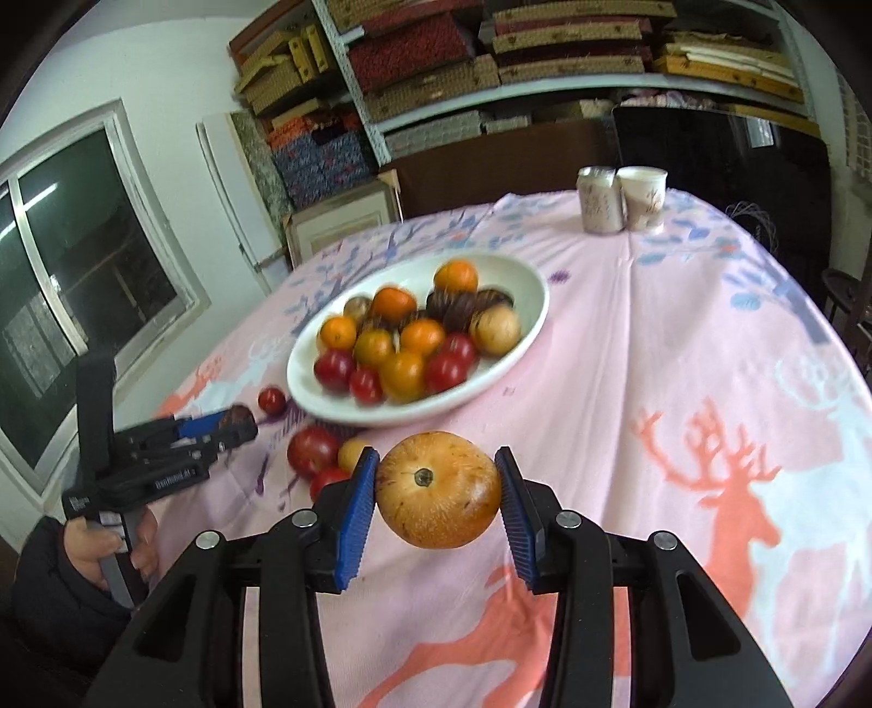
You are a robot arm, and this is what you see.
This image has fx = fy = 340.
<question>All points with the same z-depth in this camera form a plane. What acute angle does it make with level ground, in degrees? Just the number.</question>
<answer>56</answer>
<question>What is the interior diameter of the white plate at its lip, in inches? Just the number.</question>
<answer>9.7</answer>
